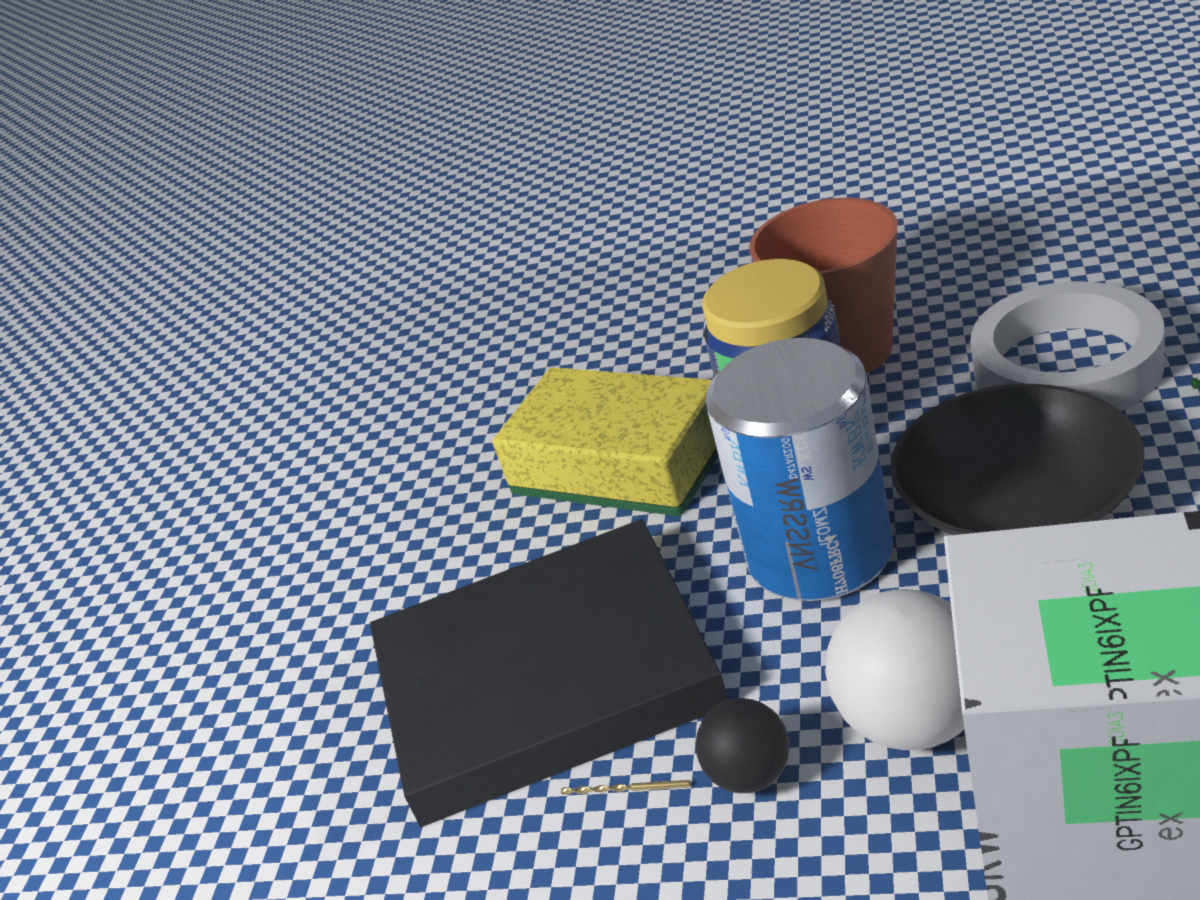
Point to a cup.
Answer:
[837,245]

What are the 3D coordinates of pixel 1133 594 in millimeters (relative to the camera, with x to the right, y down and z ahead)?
(144, 39, 372)

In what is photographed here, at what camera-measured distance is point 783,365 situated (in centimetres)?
64.1

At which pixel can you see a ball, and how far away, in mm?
[897, 670], 548 mm

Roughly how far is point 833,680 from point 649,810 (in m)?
0.100

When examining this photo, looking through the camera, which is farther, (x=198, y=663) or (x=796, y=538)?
(x=198, y=663)

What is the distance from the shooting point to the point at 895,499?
28.15 inches

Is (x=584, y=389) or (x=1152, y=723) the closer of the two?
(x=1152, y=723)

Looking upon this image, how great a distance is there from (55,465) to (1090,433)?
2.232 ft

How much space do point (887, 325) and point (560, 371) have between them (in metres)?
0.192

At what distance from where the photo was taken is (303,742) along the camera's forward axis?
68.2 centimetres

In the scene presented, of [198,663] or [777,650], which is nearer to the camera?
[777,650]

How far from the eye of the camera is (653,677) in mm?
625

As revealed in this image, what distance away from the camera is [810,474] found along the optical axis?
0.619 meters

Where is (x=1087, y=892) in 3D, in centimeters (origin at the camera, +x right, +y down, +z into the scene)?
(14.0, 12.7, 39.5)

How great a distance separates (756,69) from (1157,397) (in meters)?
0.583

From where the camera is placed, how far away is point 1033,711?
352 mm

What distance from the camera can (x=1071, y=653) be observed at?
14.24 inches

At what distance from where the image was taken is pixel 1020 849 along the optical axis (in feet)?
1.269
